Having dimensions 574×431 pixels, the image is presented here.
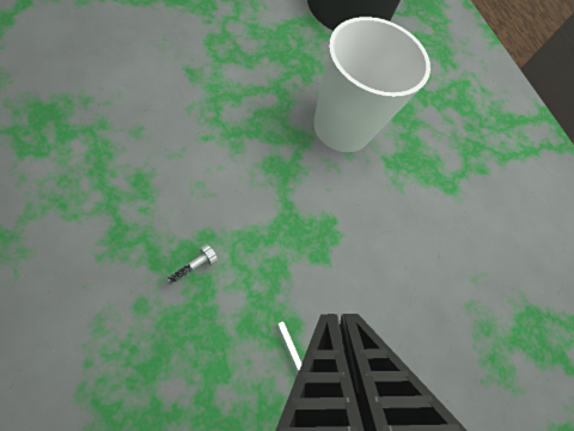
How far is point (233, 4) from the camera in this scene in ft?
1.391

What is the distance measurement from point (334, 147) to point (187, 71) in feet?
0.488

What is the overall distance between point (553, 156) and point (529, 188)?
0.178ft

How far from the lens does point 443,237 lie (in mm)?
354

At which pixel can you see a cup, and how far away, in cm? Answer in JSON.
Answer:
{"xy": [373, 66], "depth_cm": 35.4}

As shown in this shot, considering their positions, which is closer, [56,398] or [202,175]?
[56,398]

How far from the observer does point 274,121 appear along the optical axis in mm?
371

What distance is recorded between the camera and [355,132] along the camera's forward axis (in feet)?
1.112

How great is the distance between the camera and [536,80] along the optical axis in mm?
1360

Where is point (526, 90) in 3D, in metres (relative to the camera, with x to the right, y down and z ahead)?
(0.251, -0.131, 0.456)

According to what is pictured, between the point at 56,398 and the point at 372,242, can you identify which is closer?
the point at 56,398

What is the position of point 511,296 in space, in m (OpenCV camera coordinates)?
(0.177, 0.064, 0.344)

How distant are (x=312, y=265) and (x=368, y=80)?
16.7cm

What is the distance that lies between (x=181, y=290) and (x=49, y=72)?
0.220m

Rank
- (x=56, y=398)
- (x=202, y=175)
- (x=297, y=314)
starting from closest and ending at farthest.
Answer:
(x=56, y=398) < (x=297, y=314) < (x=202, y=175)

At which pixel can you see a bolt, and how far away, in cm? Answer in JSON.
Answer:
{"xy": [195, 263], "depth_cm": 29.1}

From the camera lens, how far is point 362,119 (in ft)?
1.052

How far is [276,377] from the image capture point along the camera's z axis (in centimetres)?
27.9

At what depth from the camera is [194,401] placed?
0.263 m
